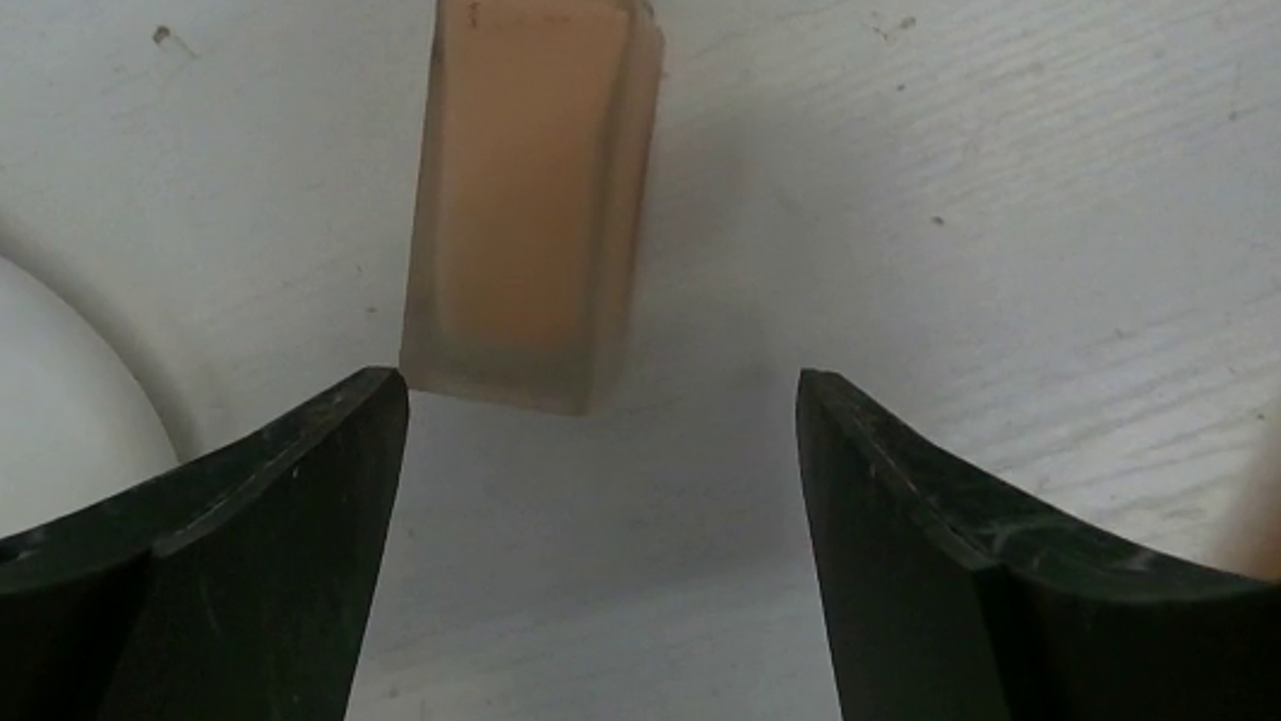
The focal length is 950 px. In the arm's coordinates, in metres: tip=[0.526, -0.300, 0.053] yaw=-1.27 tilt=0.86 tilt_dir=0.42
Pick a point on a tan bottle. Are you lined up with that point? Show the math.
Tan bottle: pixel (544, 63)
Going straight down, the gripper lands at: (601, 385)
Gap right in the picture ≈ -0.005 m
Gap up in the picture ≈ 0.050 m
Picture right, in the arm's axes = (cos(yaw), sin(yaw)) = (cos(-1.27), sin(-1.27)) = (0.296, -0.955)
Picture up, in the arm's axes = (-sin(yaw), cos(yaw)) = (0.955, 0.296)
Move = gap right × picture right + gap up × picture up = -0.005 × (0.296, -0.955) + 0.050 × (0.955, 0.296) = (0.046, 0.020) m
New position = tip + move = (0.526, -0.300) + (0.046, 0.020) = (0.572, -0.280) m
Distance to move = √(0.046² + 0.020²) = 0.050 m
Lined up (within 0.02 m)? 0.050 ≥ 0.02, so no
